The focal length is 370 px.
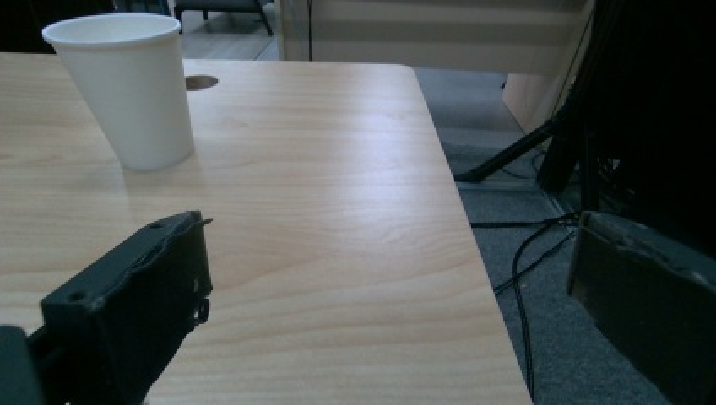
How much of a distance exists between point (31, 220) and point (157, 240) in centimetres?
21.4

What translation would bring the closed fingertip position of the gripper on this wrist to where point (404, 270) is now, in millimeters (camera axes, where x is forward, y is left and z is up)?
(85, -17, -30)

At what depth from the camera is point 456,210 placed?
23.9 cm

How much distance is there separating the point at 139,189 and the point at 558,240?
48.36 inches

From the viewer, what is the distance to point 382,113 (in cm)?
35.4

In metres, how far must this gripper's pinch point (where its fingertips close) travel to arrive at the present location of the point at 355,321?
0.08

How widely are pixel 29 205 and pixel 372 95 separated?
0.980 ft

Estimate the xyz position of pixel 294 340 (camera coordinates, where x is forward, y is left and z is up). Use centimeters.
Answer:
(16.3, 2.8, -6.1)

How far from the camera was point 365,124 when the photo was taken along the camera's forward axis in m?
0.34

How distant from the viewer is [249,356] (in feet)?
0.51

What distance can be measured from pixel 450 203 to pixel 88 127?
308 millimetres

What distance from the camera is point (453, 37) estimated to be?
1.45 meters

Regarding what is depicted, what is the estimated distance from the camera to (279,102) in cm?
36.8

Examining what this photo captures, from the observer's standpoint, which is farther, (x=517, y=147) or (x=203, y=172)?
(x=517, y=147)

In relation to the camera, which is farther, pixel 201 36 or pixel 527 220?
pixel 201 36

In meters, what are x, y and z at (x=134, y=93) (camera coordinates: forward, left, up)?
(0.226, 0.138, 0.067)

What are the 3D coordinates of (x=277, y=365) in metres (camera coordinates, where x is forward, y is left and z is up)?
(0.153, 0.033, -0.068)

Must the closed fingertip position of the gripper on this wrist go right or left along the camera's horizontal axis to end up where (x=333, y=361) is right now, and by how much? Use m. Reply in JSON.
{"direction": "left", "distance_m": 0.019}

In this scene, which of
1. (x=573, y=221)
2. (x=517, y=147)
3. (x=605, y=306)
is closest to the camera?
(x=605, y=306)

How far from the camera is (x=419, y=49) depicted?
1480 millimetres

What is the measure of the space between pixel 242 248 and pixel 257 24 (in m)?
3.69

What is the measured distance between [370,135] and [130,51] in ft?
0.59

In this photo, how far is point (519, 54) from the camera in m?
1.49

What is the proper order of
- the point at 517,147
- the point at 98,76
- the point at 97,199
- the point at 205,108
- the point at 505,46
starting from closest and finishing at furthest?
1. the point at 98,76
2. the point at 97,199
3. the point at 205,108
4. the point at 517,147
5. the point at 505,46

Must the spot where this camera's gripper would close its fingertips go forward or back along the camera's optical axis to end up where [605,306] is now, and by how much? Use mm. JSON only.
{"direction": "back", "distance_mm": 36}

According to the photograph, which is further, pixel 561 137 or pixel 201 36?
pixel 201 36

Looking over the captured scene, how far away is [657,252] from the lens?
0.07 m
